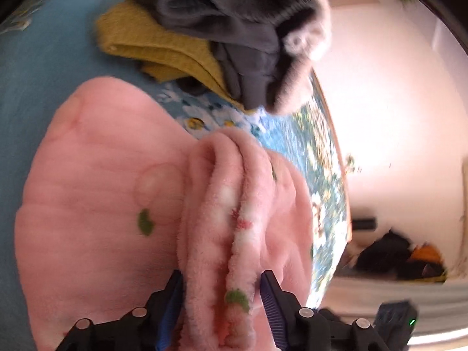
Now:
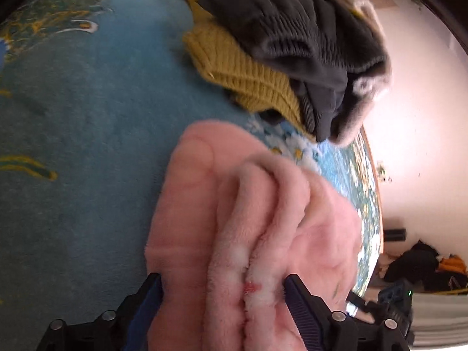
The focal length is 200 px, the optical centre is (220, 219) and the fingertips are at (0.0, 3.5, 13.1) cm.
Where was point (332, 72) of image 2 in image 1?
[255, 31]
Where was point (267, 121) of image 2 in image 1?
[187, 92]
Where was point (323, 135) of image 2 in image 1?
[253, 102]
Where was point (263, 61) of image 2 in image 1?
[175, 30]
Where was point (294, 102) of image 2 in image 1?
[214, 68]
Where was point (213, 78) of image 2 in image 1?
[115, 51]
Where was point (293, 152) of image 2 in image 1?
[221, 123]
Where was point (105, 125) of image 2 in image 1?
[12, 108]
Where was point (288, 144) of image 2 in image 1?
[215, 115]
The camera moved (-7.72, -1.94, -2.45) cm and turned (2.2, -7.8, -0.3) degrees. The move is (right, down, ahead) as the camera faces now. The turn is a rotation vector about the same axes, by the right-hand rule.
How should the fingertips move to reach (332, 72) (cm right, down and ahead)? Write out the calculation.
Match in image 1: (255, 31)
Lens distortion: too large to triangulate
Depth by eye ~ 13.8 cm
Right of the camera ~ 11.5 cm
Down from the camera ~ -15.1 cm
Offset = (right, down, depth) - fingertips = (11.5, -15.1, 13.8) - (0.0, 3.5, 13.1) = (11.5, -18.6, 0.7) cm
Between the fingers? no
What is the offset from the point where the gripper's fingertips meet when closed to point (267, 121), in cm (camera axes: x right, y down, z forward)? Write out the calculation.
Match in image 1: (187, 92)
Lens distortion: too large to triangulate
Depth by eye ~ 22.6 cm
Right of the camera ~ 5.9 cm
Down from the camera ~ -12.5 cm
Offset = (right, down, depth) - fingertips = (5.9, -12.5, 22.6) - (0.0, 3.5, 13.1) = (5.9, -16.0, 9.5) cm
Between the fingers? no
